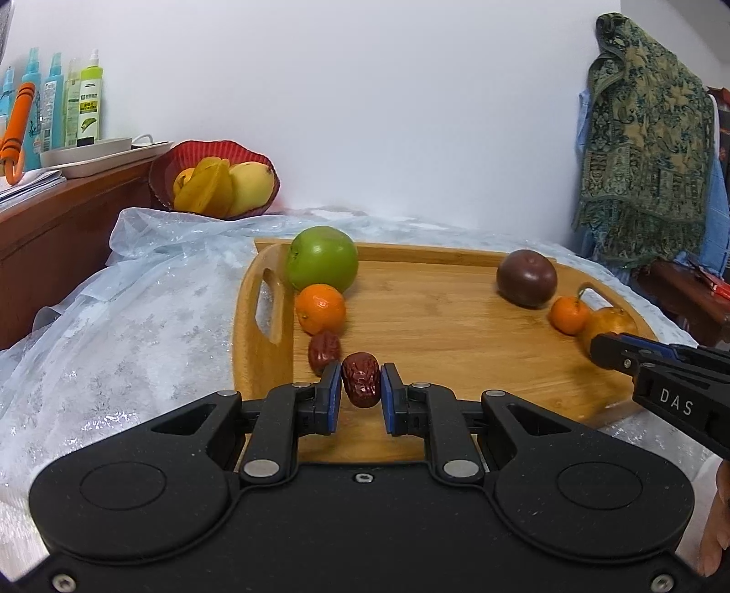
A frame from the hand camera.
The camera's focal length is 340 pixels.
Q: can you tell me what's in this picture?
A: a black gripper holds a small reddish-brown oval thing in front of a tray with fruit on it, on a table covered in a clear plastic sheet, with bottles and a red bowl of fruit behind.
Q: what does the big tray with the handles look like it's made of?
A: light brown wood
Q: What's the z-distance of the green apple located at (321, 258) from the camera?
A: approx. 25.5 cm
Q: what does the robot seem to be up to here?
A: it seems to be picking up or placing a small reddish-brown item at the tray.
